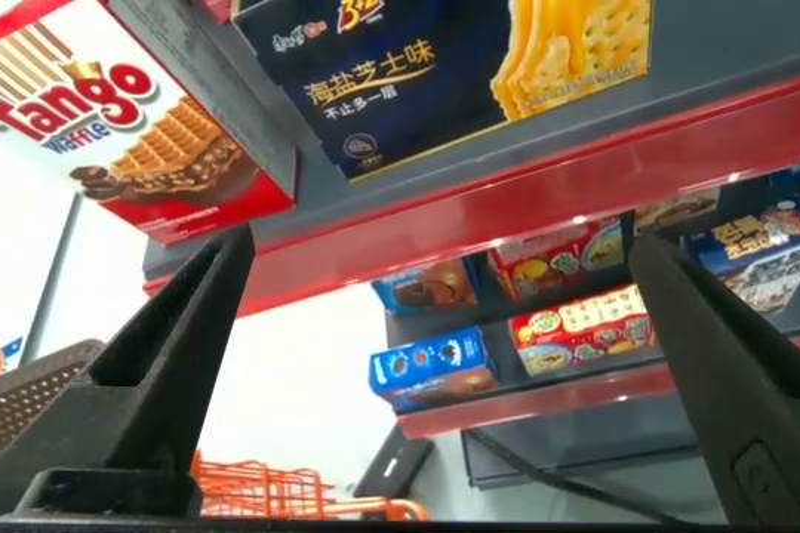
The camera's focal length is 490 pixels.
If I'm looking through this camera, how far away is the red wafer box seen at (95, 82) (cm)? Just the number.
19.5

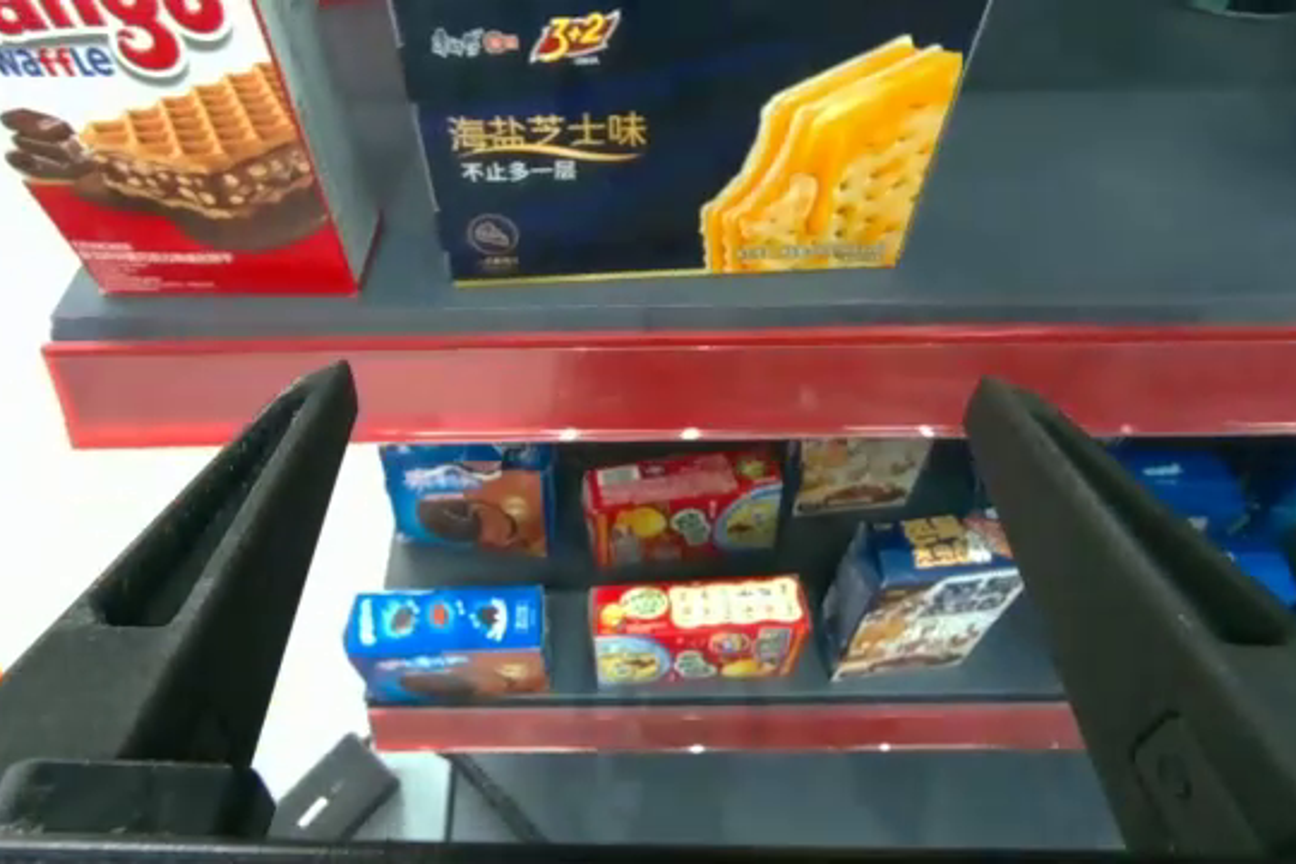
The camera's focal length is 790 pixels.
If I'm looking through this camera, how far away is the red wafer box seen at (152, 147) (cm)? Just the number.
22.8

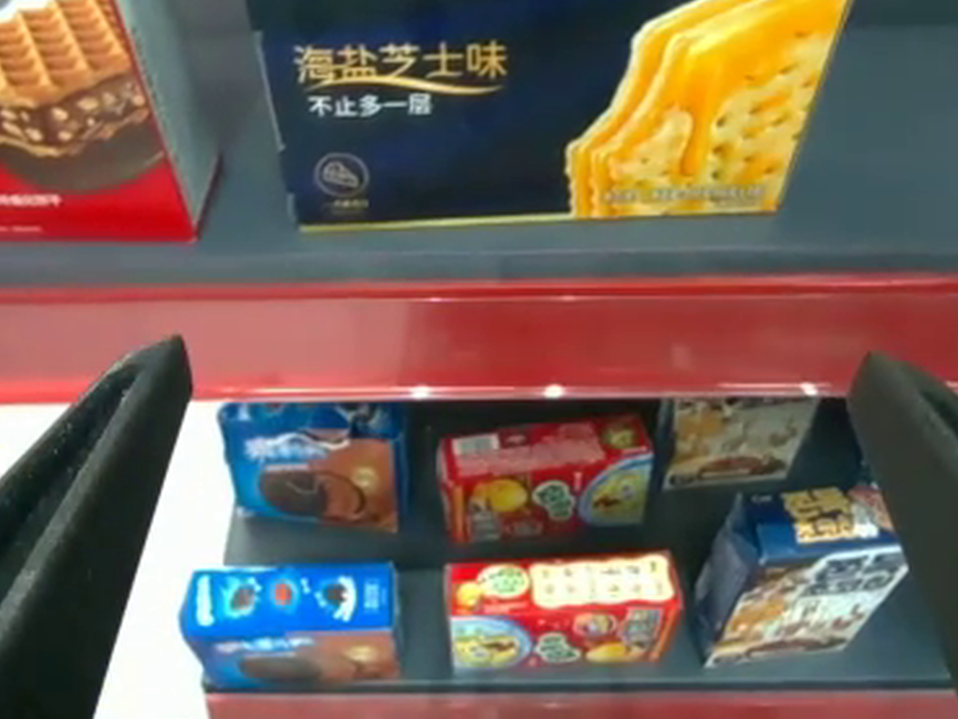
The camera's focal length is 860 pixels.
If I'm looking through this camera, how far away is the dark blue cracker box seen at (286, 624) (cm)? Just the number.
51.6

